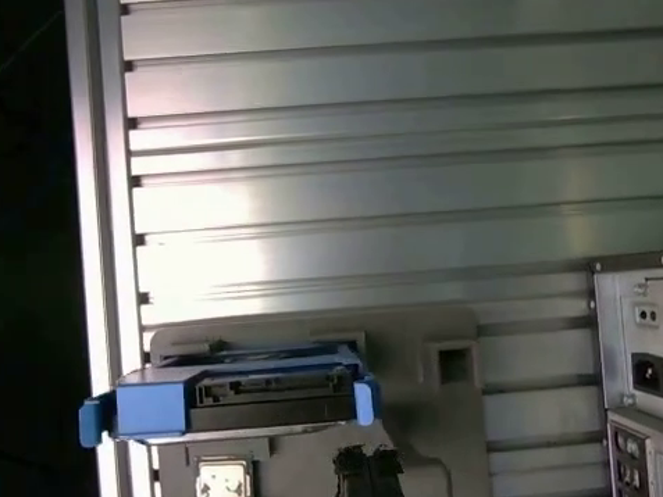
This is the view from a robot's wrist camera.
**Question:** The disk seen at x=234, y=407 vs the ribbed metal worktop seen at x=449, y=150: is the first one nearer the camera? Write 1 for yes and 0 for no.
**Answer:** 1

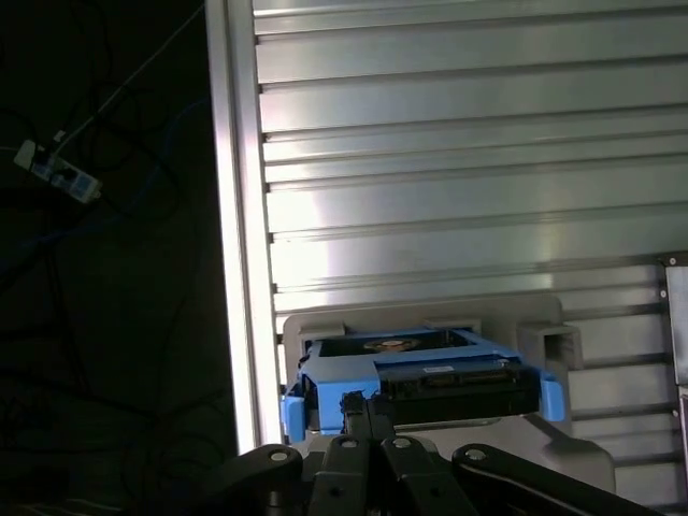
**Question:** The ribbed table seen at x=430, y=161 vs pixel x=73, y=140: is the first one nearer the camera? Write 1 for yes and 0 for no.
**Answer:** 1

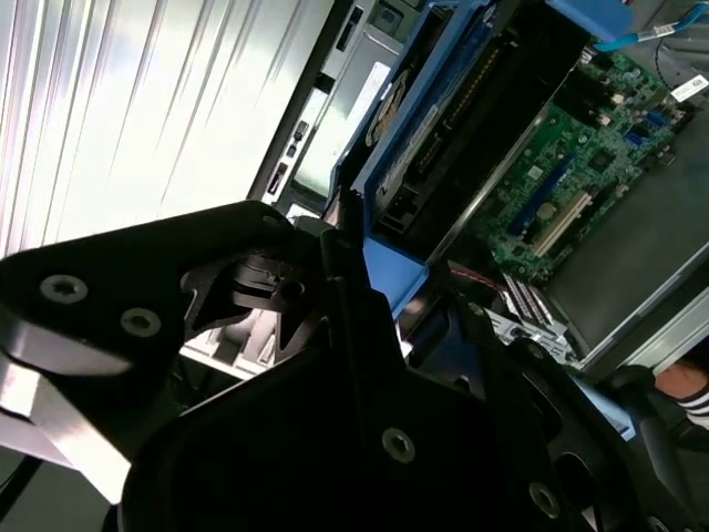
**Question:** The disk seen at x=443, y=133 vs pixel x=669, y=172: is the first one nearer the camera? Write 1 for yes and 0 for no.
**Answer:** 1

